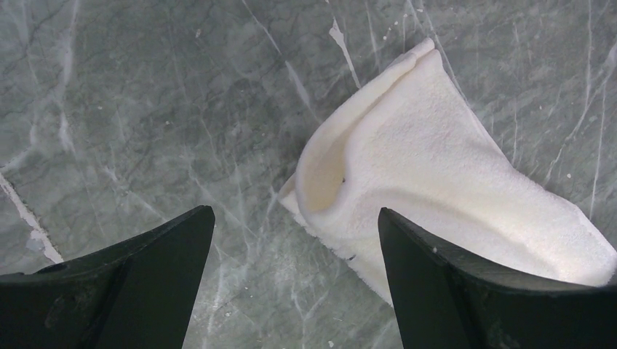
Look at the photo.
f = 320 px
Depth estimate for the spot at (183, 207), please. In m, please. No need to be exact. 0.21
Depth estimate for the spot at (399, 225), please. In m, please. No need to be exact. 0.12
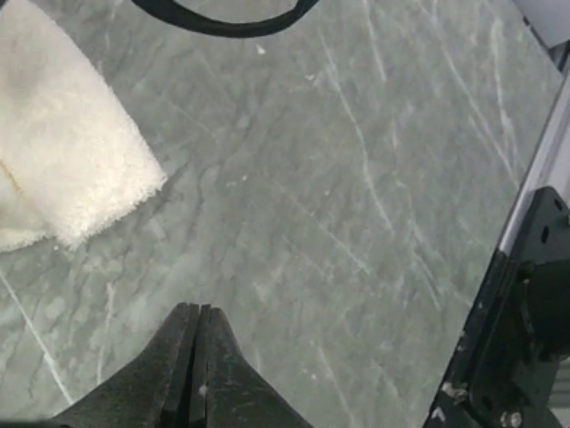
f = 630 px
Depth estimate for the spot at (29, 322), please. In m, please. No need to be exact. 0.24
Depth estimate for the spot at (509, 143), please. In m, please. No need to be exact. 0.49
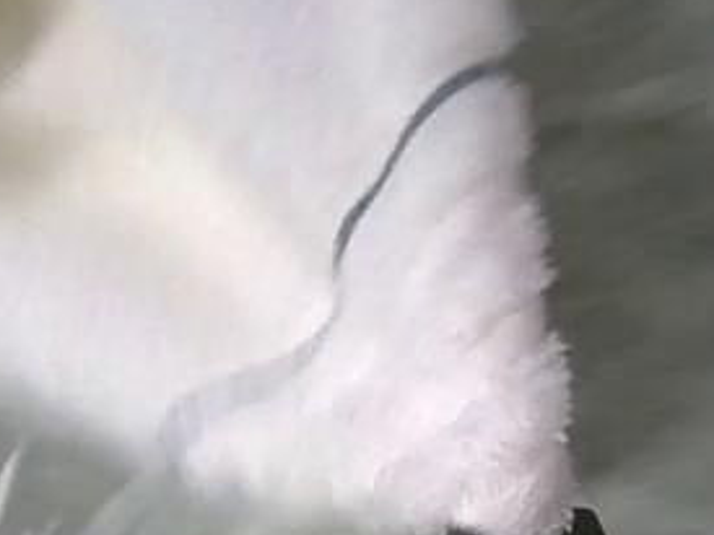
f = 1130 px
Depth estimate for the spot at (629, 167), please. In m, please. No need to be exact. 0.23
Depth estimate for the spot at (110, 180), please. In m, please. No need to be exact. 0.26
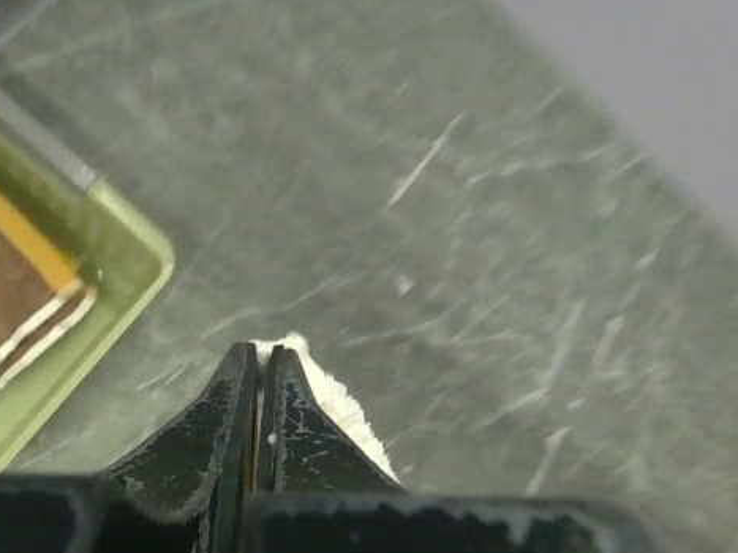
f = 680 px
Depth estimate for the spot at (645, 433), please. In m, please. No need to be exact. 0.61
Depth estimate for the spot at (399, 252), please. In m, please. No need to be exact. 0.53
